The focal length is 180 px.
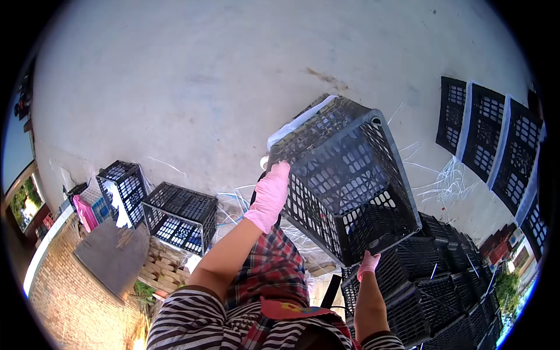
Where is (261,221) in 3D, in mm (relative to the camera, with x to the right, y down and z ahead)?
(-35, 81, 360)

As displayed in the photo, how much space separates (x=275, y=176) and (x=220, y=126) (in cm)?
74.1

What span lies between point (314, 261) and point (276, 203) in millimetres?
1311

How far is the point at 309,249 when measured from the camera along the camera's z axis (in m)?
1.439

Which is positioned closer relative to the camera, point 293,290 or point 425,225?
point 293,290

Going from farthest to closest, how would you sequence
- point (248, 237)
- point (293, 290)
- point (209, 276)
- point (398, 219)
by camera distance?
point (398, 219), point (293, 290), point (248, 237), point (209, 276)

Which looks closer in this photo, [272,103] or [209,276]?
[209,276]

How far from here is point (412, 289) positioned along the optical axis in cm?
54.6

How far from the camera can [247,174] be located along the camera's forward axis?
110.1cm

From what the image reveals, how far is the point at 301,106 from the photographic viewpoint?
2.825 feet

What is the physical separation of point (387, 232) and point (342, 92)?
683 mm

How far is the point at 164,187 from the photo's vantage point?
114.3 centimetres

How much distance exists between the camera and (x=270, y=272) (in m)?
0.442

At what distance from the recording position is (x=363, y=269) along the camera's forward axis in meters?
0.483

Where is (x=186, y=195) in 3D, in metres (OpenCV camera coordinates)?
(-0.654, 0.092, 1.159)

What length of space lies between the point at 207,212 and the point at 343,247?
2.781 feet

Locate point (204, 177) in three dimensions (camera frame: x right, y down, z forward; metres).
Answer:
(-0.509, -0.032, 1.169)

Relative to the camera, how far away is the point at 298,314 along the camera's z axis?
0.228m

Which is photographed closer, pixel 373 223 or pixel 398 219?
pixel 398 219

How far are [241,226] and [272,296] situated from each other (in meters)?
0.188

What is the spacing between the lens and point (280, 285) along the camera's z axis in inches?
15.68

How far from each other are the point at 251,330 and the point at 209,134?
1.039 metres

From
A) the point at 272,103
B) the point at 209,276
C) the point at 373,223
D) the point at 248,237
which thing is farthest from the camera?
the point at 272,103
